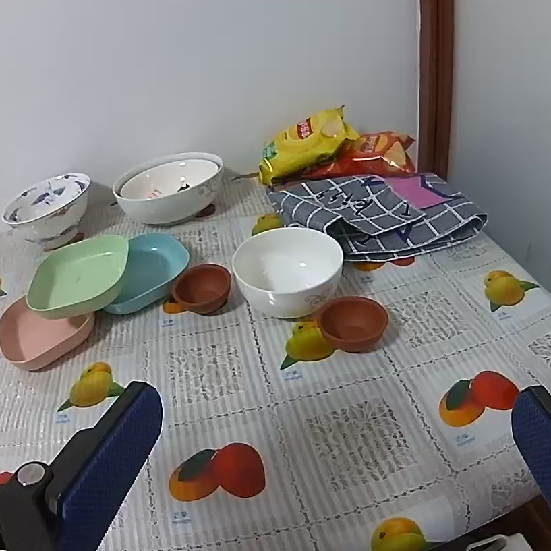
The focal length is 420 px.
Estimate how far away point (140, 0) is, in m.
0.555
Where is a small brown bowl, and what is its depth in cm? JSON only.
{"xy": [353, 325], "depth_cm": 43.8}
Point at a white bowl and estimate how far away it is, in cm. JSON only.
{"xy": [286, 270], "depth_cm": 50.0}
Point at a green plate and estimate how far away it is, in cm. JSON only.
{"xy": [79, 276], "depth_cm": 47.4}
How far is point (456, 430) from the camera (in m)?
0.338
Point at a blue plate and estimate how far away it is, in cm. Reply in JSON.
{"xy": [158, 257], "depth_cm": 55.2}
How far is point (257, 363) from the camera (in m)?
0.407
